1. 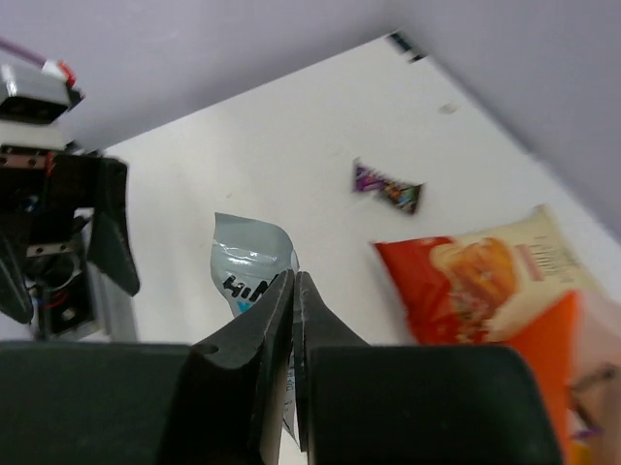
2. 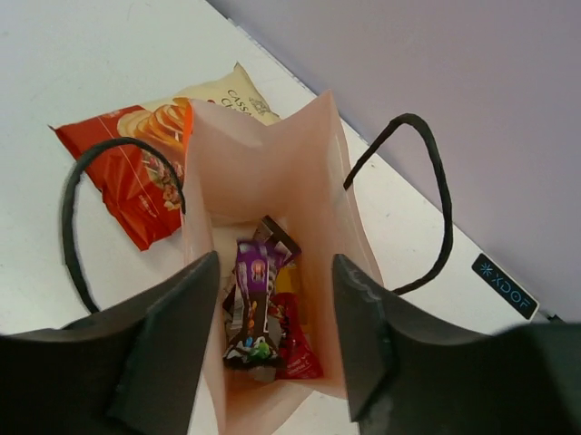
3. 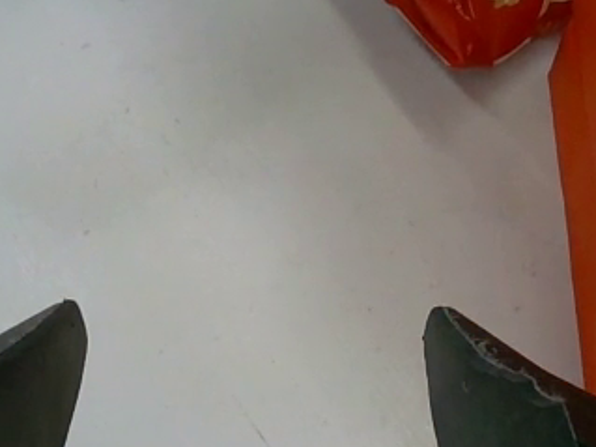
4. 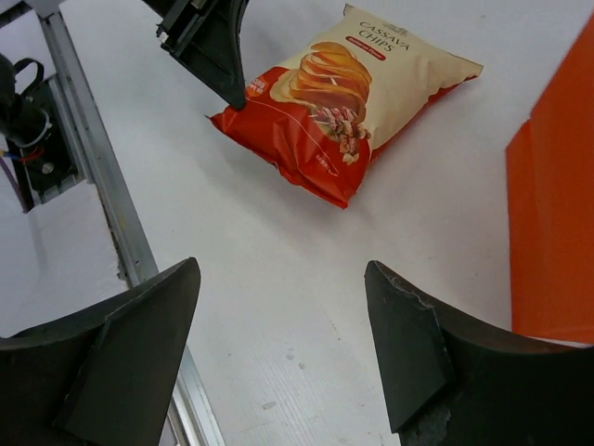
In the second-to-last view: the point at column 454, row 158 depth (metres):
0.449
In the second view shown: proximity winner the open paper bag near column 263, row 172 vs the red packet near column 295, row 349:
open paper bag
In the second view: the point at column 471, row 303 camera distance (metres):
0.505
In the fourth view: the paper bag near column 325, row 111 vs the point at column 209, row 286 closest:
paper bag near column 325, row 111
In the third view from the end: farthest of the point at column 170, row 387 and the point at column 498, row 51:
point at column 498, row 51
